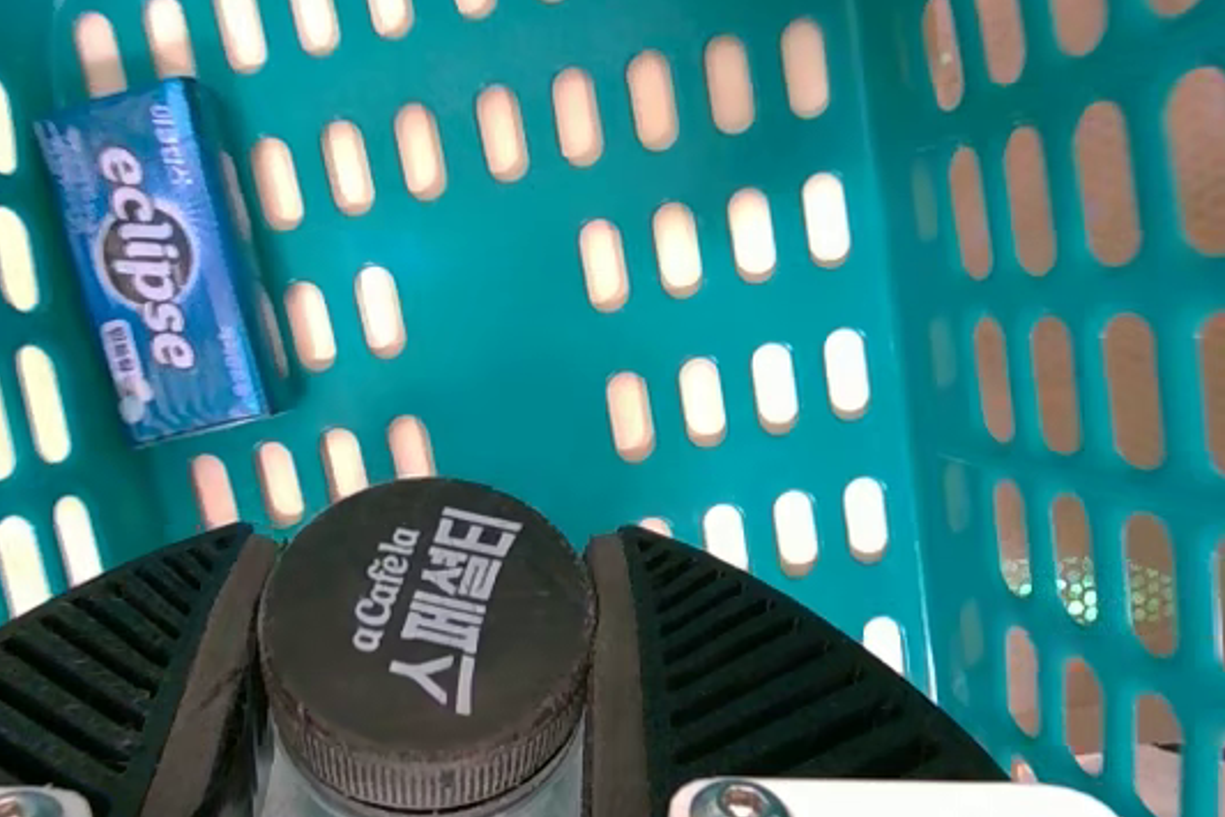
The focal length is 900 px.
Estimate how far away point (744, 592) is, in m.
0.106
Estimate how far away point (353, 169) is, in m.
0.217
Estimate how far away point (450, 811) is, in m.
0.097
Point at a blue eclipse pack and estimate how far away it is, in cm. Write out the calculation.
Location: (164, 256)
Edges: (118, 95), (215, 426)
Span in the image = sqrt((215 - 118)^2 + (426 - 95)^2) = 345 px
True span: about 7.5 cm
Depth = focal length * true span / span in the image = 900 * 7.5 / 345 = 19.6 cm
